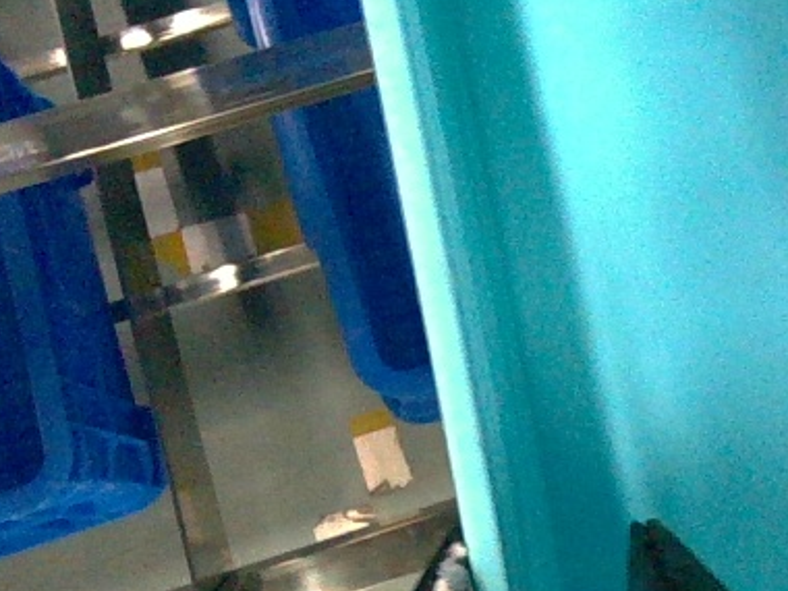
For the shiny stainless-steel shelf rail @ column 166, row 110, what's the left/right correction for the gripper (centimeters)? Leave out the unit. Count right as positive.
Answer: -11.1
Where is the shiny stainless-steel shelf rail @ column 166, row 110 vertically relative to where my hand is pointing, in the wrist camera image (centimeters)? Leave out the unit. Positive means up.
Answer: 0.3
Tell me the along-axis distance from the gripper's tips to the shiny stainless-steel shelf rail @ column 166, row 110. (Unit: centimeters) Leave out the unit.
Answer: 20.7
